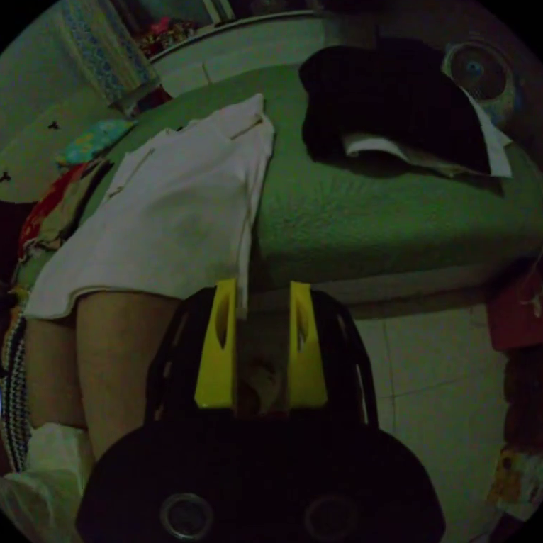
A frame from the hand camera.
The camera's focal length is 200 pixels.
The z-distance from the camera to the spot at (121, 152) is 64.7 cm.
The range from the camera to the spot at (354, 151) is 20.5 cm.
Between the spot at (324, 220) and the spot at (359, 272), the one that lies farther from the camera is the spot at (359, 272).
